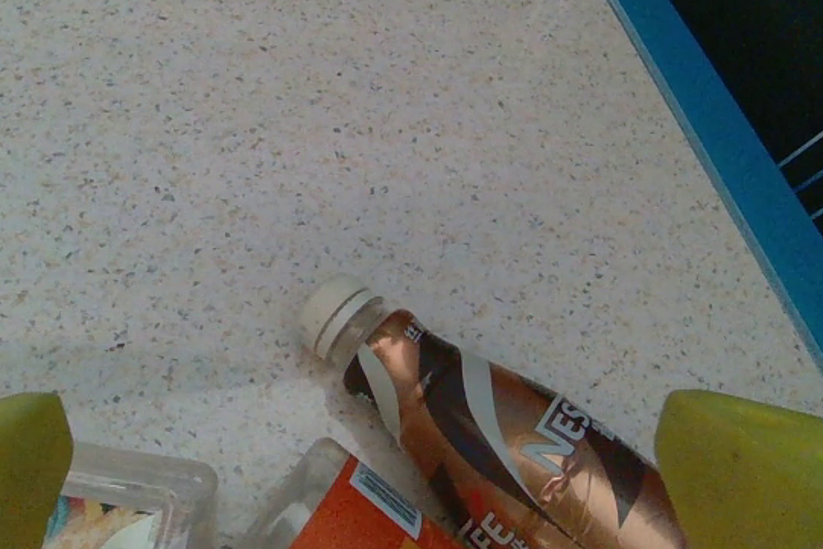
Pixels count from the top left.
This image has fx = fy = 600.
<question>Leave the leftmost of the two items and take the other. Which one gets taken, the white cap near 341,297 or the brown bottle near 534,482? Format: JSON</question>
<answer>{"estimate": "the brown bottle"}</answer>
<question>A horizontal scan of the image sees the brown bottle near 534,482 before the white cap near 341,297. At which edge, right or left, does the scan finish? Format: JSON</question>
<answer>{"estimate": "left"}</answer>
